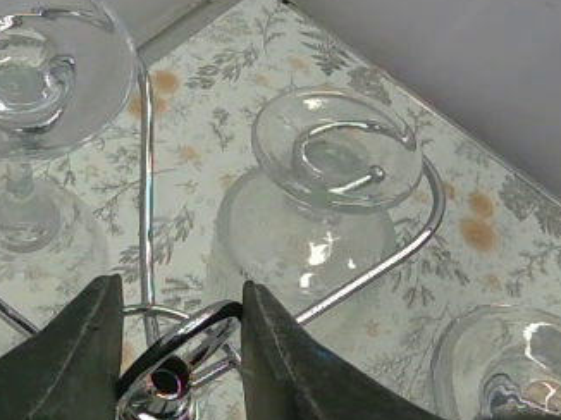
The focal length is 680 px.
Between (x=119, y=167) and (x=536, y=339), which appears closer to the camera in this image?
(x=119, y=167)

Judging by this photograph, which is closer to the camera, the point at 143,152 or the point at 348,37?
the point at 143,152

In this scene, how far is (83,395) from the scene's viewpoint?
0.08 m

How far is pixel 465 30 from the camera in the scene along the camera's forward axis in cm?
76.3

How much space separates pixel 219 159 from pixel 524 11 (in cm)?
34.4

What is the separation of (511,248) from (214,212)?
313 mm

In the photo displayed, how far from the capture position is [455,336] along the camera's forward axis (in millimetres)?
625

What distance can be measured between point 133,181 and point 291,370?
1.692ft

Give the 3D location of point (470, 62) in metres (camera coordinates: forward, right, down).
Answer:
(0.780, 0.207, -0.162)

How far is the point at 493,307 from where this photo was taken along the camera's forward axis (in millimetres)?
662

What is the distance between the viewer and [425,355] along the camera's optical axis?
60.4 centimetres

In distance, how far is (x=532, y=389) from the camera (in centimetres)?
62.6

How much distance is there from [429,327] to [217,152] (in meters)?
0.25

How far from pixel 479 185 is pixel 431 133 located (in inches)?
2.97

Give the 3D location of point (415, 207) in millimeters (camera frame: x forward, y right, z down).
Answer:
(696, 132, -2)

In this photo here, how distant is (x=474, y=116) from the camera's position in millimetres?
816

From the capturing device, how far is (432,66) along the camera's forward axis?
2.659 ft

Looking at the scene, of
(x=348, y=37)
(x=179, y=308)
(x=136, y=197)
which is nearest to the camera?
(x=179, y=308)

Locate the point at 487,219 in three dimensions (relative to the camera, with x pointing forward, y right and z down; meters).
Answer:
(0.724, 0.209, 0.010)

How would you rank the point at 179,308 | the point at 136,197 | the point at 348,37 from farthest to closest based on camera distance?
the point at 348,37 > the point at 136,197 > the point at 179,308

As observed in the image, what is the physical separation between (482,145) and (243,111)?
28.3 cm

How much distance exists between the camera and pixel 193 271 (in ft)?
1.85

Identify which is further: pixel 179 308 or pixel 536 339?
pixel 536 339
